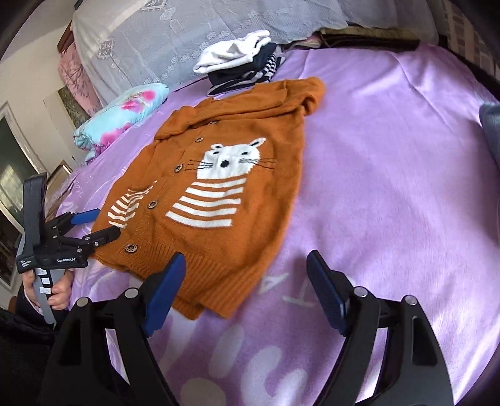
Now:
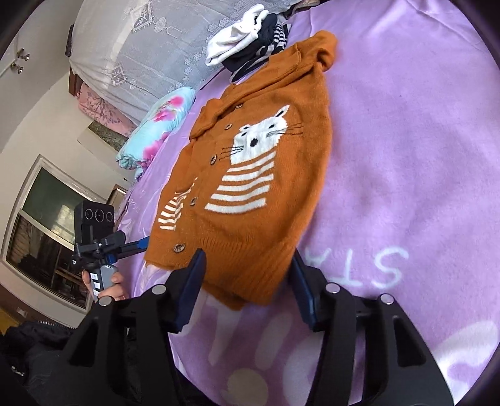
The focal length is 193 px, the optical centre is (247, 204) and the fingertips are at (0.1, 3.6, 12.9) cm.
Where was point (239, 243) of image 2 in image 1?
[200, 257]
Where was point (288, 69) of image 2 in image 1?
[272, 103]
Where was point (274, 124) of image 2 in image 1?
[248, 152]
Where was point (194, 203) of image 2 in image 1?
[152, 206]
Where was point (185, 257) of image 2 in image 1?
[138, 259]
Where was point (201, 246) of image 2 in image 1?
[158, 253]
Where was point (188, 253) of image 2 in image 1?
[142, 256]
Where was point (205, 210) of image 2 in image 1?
[165, 217]
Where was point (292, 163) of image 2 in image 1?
[260, 194]
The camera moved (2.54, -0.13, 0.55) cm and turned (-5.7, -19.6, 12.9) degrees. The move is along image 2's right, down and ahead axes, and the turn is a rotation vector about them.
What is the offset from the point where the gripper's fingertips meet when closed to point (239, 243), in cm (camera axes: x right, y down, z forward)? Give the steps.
Same point in image 1: (200, 257)
Lens distortion: small
Without the rotation = (200, 257) rotated by (5.7, 19.6, -12.9) degrees = (277, 238)
Disparity in x = 277 - 239 = 38 px
Pixels from centre = 277 - 247 = 30 px
Depth = (focal length · move right - pixels from centre · move ahead) / disparity = (193 · 2.54 - 30 · 0.55) / 38 = (490.22 - 16.5) / 38 = 473.72 / 38 = 12.5 cm
Right of the camera = (x - centre x) · depth / focal length = (239 - 247) · 12.5 / 193 = -0.5 cm
Down from the camera = (y - centre y) · depth / focal length = (243 - 204) · 12.5 / 193 = 2.5 cm
From the fingertips = (right, down, depth) - fingertips = (-0.5, 2.5, 12.5) - (0.1, 3.6, 12.9) = (-0.6, -1.1, -0.4) cm
Between the fingers? maybe
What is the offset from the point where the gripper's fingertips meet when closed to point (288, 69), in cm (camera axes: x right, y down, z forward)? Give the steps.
Same point in image 1: (272, 103)
Lens distortion: too large to triangulate
Depth ≈ 22.4 cm
Right of the camera ≈ 6.0 cm
Down from the camera ≈ -19.4 cm
From the fingertips = (right, down, depth) - fingertips = (6.0, -19.4, 22.4) - (0.1, 3.6, 12.9) = (5.9, -23.0, 9.5) cm
Between the fingers? no
